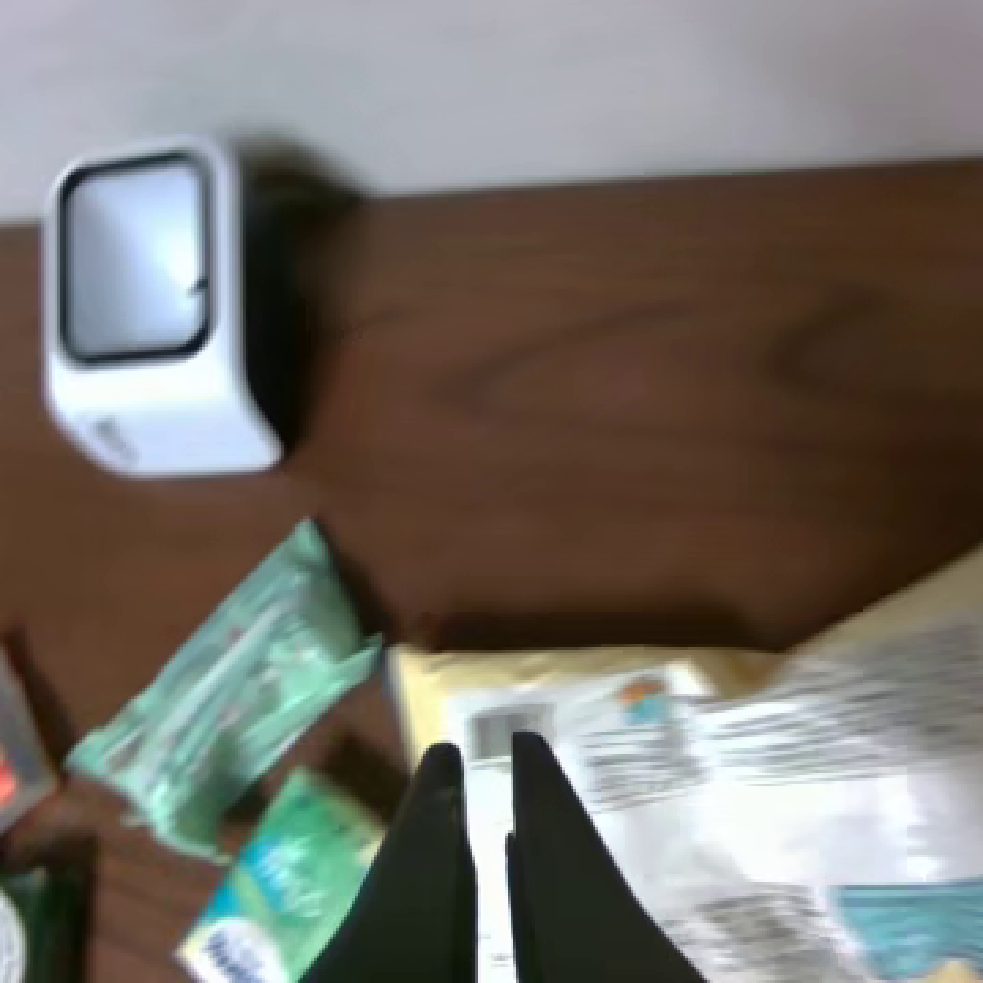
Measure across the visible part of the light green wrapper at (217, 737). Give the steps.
True span ~ 10.5 cm
Opposite edges: (134, 821), (348, 607)
Apparent span = sqrt((348 - 134)**2 + (821 - 607)**2) = 303 px
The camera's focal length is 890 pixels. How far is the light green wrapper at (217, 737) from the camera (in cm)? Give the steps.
Distance = focal length * true span / apparent span = 890 * 10.5 / 303 = 30.8 cm
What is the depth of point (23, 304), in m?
0.459
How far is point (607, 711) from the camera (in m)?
0.262
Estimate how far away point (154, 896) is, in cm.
32.9
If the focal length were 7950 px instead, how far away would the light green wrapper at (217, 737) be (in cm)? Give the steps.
Distance = focal length * true span / apparent span = 7950 * 10.5 / 303 = 275.5 cm
